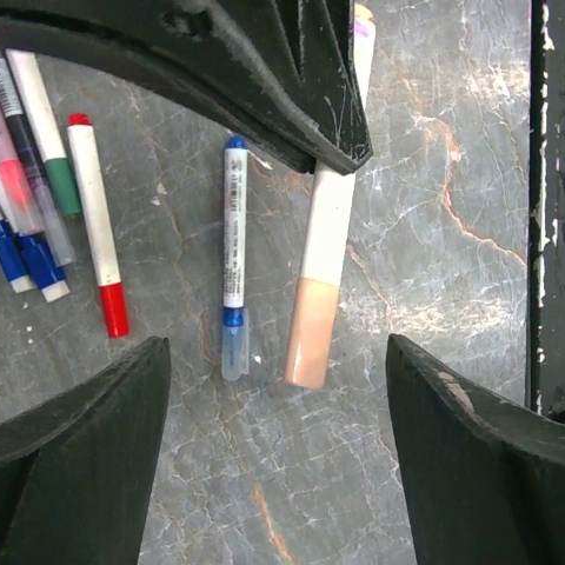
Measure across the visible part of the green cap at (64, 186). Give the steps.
Actual size ≈ 3.0 cm
Edges: (56, 158), (72, 214)
Size in the image = √((72 − 56)² + (214 − 158)²) = 58 px
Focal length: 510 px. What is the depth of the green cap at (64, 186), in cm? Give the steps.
Distance = focal length × actual size / size in the image = 510 × 3.0 / 58 = 26.4 cm
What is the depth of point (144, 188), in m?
0.283
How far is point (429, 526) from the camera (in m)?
0.106
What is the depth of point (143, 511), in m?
0.118
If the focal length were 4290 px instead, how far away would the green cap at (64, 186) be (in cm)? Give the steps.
Distance = focal length × actual size / size in the image = 4290 × 3.0 / 58 = 221.9 cm
